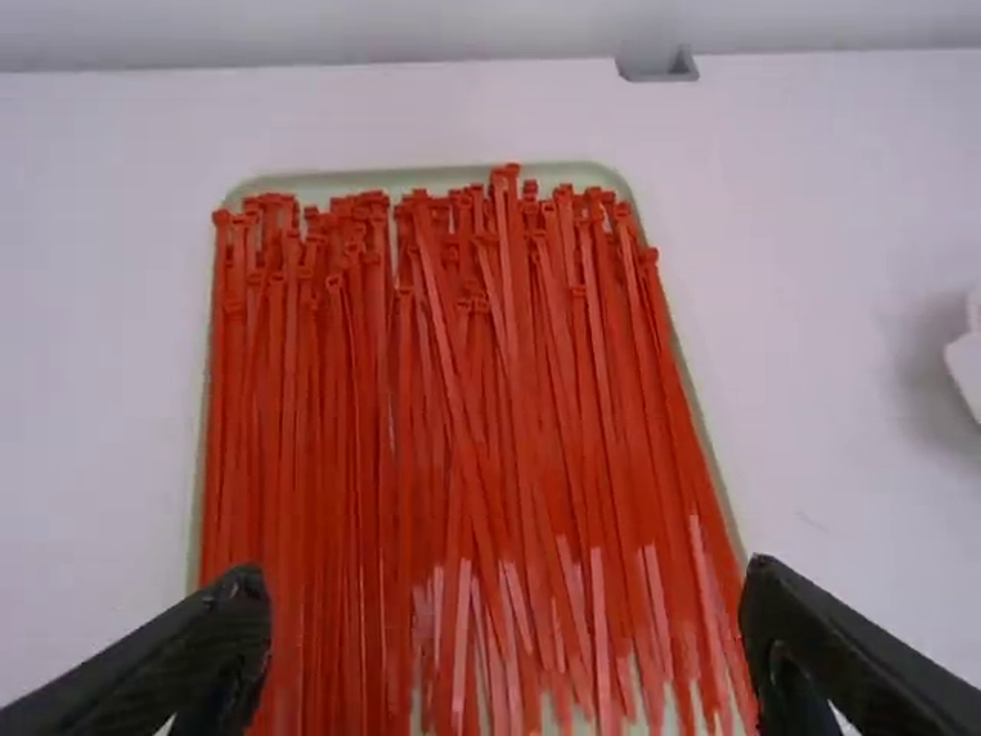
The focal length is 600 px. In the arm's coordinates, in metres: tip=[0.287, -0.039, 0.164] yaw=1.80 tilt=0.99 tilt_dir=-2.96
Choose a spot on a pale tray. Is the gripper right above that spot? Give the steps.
Pale tray: pixel (308, 183)
Spot straight below the gripper: (476, 676)
Offset right in the image ≈ -0.115 m
Offset up in the image ≈ 0.282 m
Image right, in the arm's axes = (cos(yaw), sin(yaw)) = (cos(1.80), sin(1.80)) = (-0.227, 0.974)
Image up, in the arm's axes = (-sin(yaw), cos(yaw)) = (-0.974, -0.227)
Move = offset right × image right + offset up × image up = -0.115 × (-0.227, 0.974) + 0.282 × (-0.974, -0.227) = (-0.249, -0.176) m
New position = tip + move = (0.287, -0.039) + (-0.249, -0.176) = (0.038, -0.215) m
Length of the move = √((-0.249)² + (-0.176)²) = 0.305 m
Lined up (within 0.02 m)? 0.305 ≥ 0.02, so no
